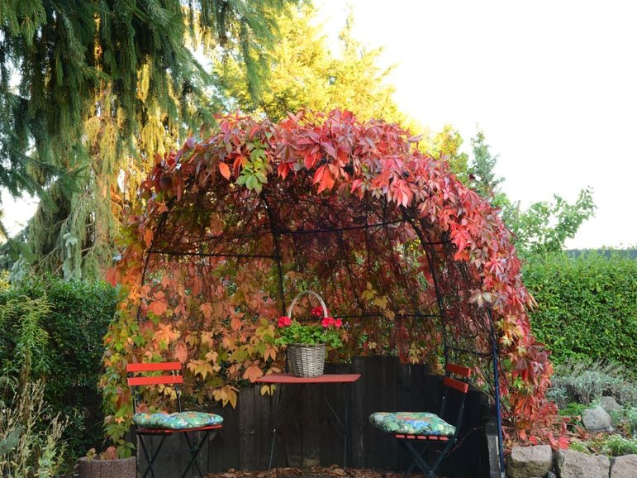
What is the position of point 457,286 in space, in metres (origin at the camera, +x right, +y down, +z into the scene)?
(0.95, 0.32, 4.74)

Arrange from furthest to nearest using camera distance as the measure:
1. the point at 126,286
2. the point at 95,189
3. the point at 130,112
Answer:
the point at 95,189, the point at 126,286, the point at 130,112

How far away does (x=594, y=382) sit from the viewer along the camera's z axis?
219 inches

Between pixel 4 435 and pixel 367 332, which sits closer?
pixel 4 435

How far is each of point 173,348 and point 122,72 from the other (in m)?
2.27

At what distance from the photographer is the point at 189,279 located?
545cm

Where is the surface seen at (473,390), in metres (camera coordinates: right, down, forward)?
(1.09, 1.06, 4.86)

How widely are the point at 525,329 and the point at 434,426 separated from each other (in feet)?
2.68

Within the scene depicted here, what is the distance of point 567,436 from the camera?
4.50 metres

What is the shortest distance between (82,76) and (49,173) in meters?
0.61

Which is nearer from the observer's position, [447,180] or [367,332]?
[447,180]

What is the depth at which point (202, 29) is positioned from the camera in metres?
4.11

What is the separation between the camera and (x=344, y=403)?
5.12 m

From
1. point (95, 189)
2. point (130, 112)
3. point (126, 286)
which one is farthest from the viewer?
point (95, 189)

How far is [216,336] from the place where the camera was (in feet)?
18.1

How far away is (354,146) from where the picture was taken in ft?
13.5

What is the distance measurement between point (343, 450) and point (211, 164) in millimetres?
2731

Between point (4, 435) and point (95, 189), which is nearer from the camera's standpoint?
point (4, 435)

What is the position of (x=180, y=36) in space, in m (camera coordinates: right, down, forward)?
(-0.72, -1.05, 3.61)

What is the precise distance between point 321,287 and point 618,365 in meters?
2.90

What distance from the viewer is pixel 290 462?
18.3ft

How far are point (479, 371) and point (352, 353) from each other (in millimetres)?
1317

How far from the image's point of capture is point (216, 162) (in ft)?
13.8
